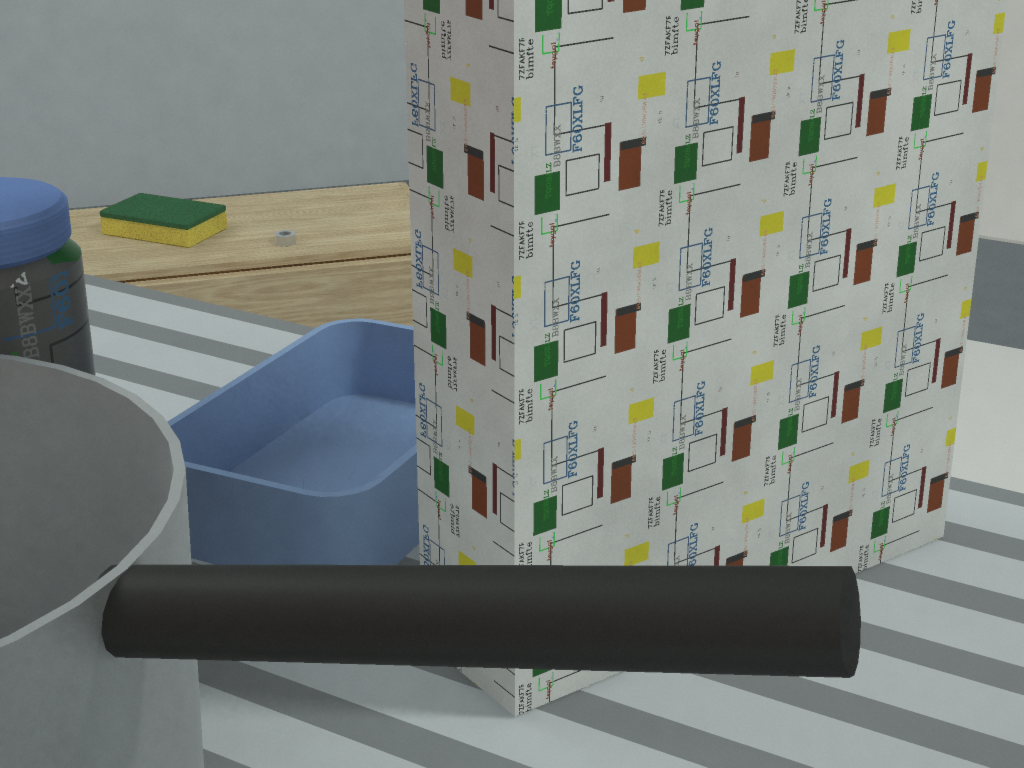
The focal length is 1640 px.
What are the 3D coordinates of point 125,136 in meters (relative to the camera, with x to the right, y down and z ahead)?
(-0.889, -0.569, 3.773)

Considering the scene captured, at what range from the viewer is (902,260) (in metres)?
0.559

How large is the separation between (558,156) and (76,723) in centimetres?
19.8

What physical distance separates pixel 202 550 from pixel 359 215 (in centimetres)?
108.7

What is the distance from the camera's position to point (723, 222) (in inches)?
19.78

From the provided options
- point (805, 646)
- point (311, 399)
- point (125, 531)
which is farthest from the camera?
point (311, 399)

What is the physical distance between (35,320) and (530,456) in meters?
0.165

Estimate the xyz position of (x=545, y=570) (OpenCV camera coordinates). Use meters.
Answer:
(0.007, 0.039, 0.341)

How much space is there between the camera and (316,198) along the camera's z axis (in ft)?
5.660

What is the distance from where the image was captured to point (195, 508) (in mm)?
604

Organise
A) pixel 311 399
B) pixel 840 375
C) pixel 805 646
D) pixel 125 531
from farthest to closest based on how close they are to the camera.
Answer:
pixel 311 399
pixel 840 375
pixel 125 531
pixel 805 646

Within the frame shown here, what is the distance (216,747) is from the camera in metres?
0.507

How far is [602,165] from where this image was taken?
0.467m

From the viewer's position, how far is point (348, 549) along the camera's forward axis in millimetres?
587

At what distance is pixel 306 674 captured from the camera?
21.42 inches

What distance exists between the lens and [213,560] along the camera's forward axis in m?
0.610

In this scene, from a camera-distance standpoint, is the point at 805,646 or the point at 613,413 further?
the point at 613,413

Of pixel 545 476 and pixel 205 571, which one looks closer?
pixel 205 571

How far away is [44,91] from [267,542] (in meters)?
3.313

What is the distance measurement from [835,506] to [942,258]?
95 mm

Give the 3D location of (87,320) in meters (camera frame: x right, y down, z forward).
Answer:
(-0.141, -0.021, 0.546)

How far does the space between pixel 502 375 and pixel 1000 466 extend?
1.167m
